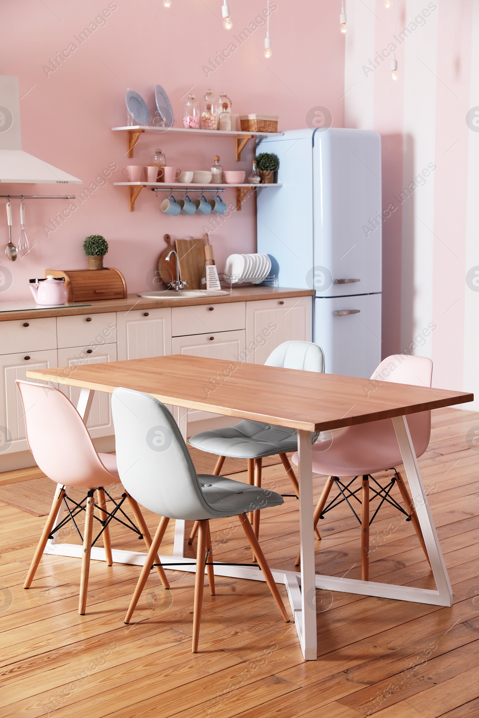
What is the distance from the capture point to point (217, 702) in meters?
1.96

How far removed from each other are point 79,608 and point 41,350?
6.11ft

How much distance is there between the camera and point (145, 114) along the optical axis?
190 inches

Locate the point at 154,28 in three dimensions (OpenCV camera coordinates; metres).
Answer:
(-0.53, -2.08, 4.94)

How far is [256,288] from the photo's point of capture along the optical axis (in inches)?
213

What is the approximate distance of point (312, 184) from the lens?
17.1 feet

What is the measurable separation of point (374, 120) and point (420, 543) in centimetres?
396

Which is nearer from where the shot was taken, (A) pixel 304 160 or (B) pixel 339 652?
(B) pixel 339 652

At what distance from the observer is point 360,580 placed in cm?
264

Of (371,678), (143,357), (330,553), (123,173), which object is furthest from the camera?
(123,173)

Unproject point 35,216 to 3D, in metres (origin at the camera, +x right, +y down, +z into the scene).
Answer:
(-1.17, -0.82, 4.50)

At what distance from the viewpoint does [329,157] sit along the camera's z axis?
16.8 ft

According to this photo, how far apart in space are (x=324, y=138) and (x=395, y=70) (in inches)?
32.7

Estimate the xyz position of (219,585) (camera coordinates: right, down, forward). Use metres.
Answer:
(-0.07, 0.77, 2.68)

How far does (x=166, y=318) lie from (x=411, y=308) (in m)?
2.16

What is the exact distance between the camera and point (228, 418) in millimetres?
4980

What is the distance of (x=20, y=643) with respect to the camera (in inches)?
89.6

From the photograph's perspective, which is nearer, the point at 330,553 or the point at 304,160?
the point at 330,553

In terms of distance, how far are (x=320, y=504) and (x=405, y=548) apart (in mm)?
402

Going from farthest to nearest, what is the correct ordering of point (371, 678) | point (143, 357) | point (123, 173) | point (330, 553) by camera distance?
point (123, 173) > point (143, 357) > point (330, 553) > point (371, 678)

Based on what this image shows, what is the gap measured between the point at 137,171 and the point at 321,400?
2889mm

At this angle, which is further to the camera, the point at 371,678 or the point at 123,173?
the point at 123,173

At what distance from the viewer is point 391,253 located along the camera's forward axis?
19.5 feet
